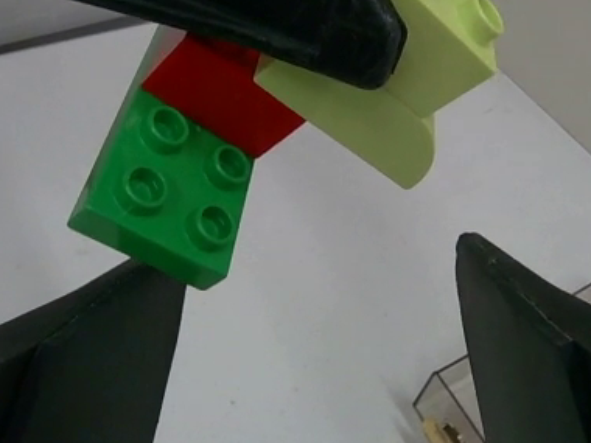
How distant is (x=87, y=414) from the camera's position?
0.321ft

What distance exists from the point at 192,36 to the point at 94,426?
0.072 metres

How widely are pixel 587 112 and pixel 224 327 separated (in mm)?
460

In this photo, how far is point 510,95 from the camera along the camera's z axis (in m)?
0.724

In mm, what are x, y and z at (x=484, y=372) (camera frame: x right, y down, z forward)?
(37, 30, 122)

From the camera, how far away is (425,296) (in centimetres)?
54.8

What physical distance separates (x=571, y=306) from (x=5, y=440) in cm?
8.0

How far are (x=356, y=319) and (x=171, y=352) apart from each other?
1.307 ft

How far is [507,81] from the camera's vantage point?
0.740 meters

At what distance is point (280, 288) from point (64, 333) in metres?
0.449

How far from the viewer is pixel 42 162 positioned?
0.598 metres

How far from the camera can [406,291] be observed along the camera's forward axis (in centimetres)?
55.0

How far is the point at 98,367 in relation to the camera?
10.1 cm

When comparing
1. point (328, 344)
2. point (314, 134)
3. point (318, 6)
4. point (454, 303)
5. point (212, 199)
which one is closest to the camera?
point (318, 6)

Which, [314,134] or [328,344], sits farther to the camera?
[314,134]

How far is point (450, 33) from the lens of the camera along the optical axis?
0.361 ft

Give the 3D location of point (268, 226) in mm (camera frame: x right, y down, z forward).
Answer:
(-24, 4, 578)

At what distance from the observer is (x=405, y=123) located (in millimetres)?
131

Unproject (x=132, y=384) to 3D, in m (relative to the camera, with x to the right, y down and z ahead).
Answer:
(-0.029, 0.029, 0.116)

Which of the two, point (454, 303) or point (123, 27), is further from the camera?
point (123, 27)

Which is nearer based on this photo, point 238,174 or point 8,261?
point 238,174

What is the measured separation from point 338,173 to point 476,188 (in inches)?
5.74

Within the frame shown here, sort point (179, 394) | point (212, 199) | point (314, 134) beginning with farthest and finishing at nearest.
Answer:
1. point (314, 134)
2. point (179, 394)
3. point (212, 199)
